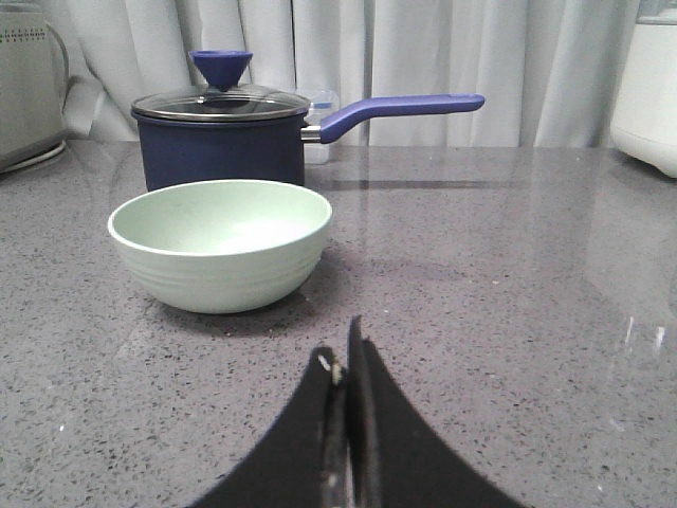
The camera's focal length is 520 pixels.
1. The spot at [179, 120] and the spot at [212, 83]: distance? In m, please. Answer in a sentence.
distance from the spot at [179, 120] to the spot at [212, 83] is roughly 0.06 meters
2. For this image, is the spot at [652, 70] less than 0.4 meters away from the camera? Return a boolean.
False
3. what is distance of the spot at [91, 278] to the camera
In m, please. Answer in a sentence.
The spot at [91, 278] lies at roughly 0.36 meters from the camera.
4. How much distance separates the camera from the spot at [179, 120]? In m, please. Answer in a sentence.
The range from the camera to the spot at [179, 120] is 0.45 meters.
